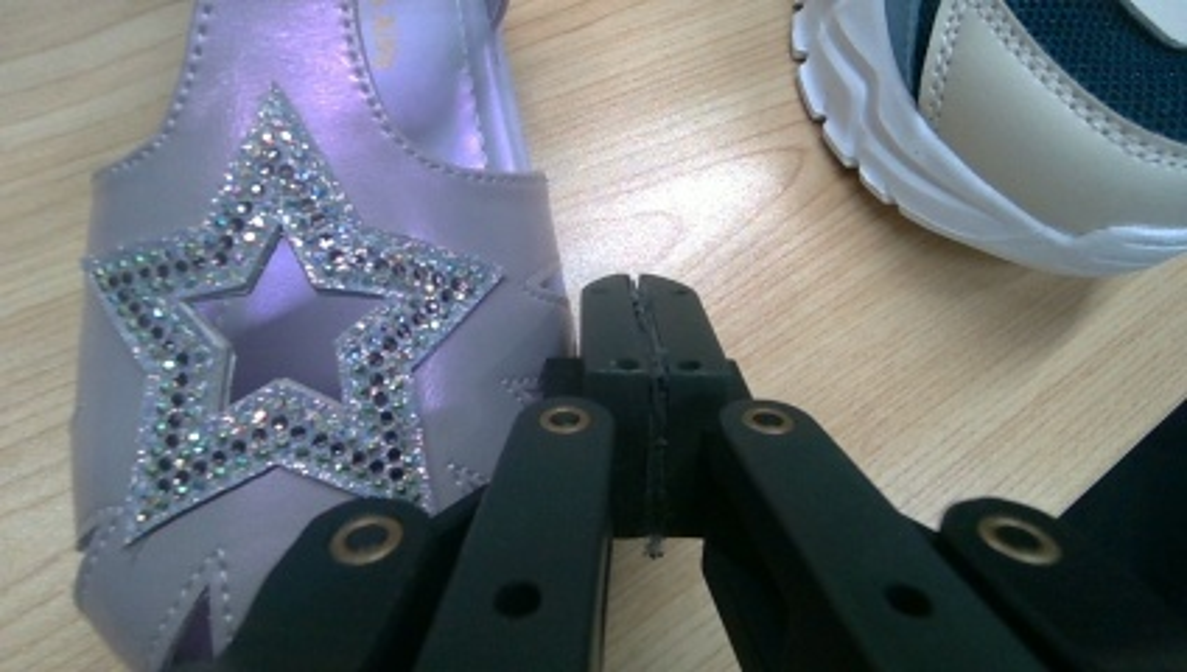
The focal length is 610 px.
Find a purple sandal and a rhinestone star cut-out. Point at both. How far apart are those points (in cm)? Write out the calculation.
Purple sandal: pixel (328, 317), depth ~ 9.2 cm
Rhinestone star cut-out: pixel (348, 441), depth ~ 9.0 cm
Difference across the image ~ 1.9 cm
Depth difference = 9.2 - 9.0 = 0.2 cm
Total distance = sqrt(difference across the image**2 + depth difference**2) = sqrt(1.9**2 + 0.2**2) = 1.9 cm
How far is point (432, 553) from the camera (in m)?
0.061
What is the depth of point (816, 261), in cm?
14.1
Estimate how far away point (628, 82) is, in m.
0.148
